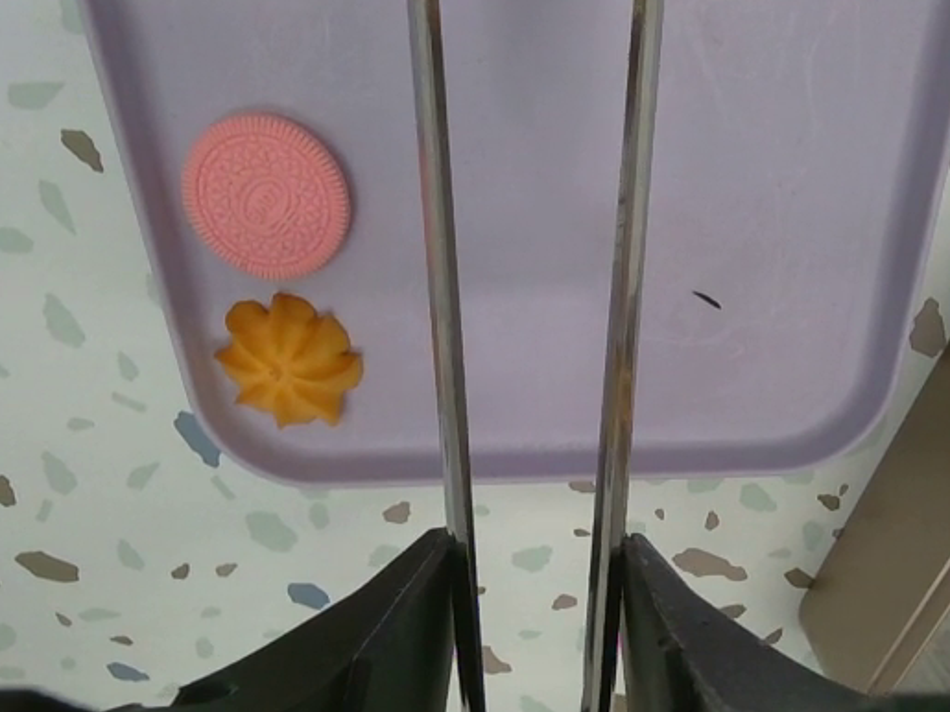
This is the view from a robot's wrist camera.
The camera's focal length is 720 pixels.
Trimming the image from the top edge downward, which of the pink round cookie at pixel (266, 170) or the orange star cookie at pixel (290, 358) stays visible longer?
the orange star cookie
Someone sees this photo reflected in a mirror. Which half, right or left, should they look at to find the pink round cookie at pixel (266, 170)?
right
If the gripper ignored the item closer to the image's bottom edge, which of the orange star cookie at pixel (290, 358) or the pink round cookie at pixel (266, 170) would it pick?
the pink round cookie
